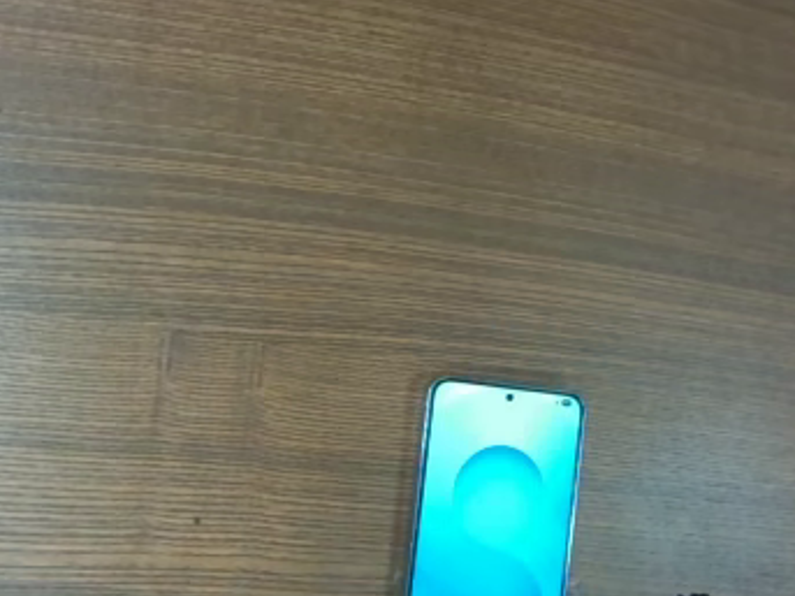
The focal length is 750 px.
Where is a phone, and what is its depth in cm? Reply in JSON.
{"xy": [506, 432], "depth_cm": 31.7}
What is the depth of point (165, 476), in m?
0.297
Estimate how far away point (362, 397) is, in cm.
31.4
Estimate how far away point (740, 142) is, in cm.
35.3
